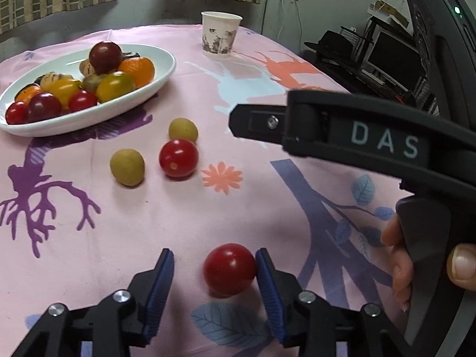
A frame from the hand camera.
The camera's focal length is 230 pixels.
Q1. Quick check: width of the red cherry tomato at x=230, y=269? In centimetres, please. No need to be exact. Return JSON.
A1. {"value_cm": 3}

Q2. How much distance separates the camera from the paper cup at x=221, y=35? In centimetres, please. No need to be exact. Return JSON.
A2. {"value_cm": 32}

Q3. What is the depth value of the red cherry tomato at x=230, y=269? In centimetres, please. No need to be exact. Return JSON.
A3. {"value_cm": 11}

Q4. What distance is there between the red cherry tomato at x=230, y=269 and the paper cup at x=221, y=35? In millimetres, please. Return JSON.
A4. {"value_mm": 375}

